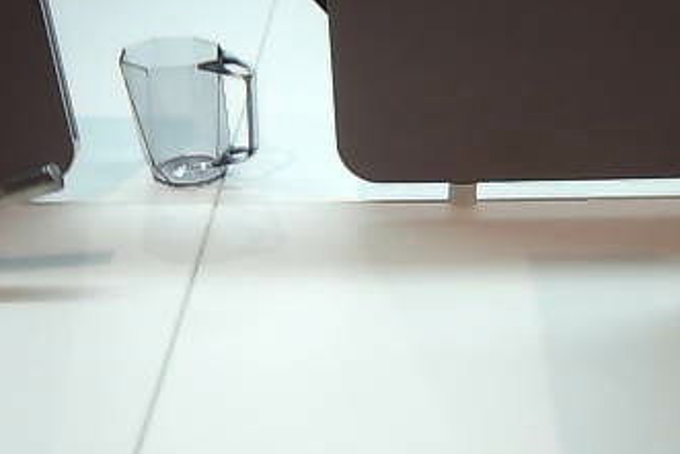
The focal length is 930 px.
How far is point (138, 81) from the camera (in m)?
0.745
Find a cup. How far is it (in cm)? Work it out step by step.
Pixel: (173, 77)
Edge pixels: (178, 38), (217, 178)
Size in pixels = √((217 - 178)² + (178 - 38)²) = 145 px
Real size ≈ 12.1 cm
Distance = focal length × real size / size in pixels = 930 × 12.1 / 145 = 77.6 cm
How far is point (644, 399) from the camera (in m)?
0.562
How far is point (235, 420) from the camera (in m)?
0.540
